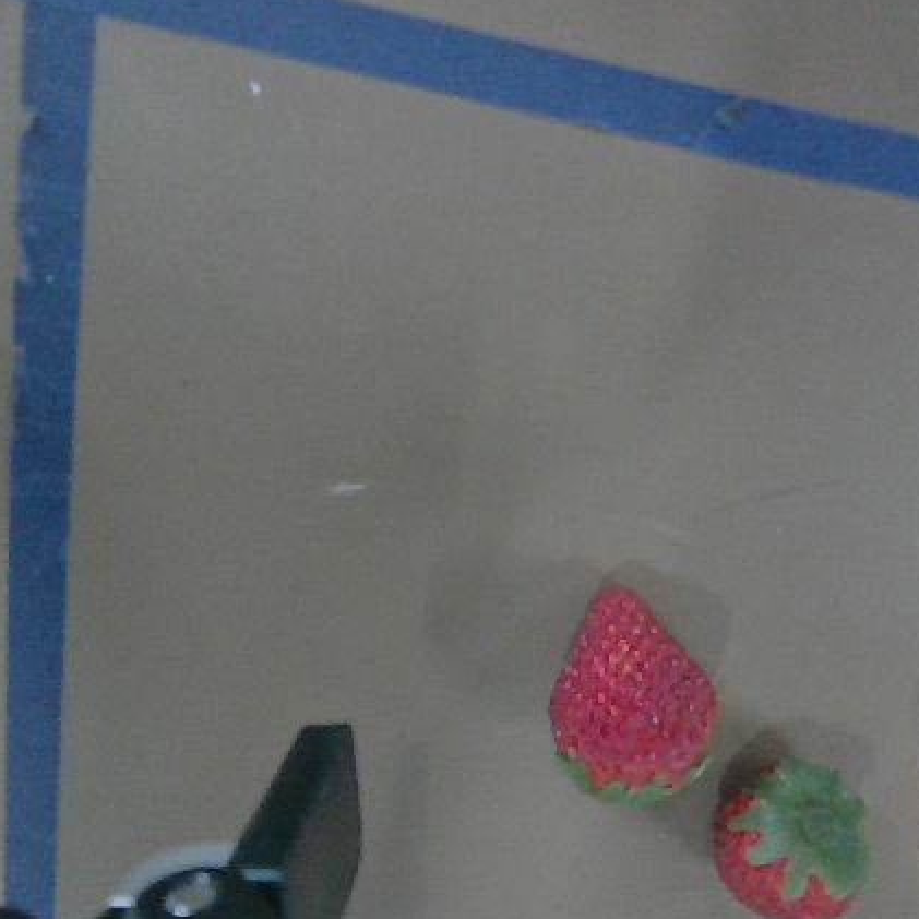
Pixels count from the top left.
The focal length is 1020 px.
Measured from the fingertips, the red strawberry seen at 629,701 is 2.1 cm away.
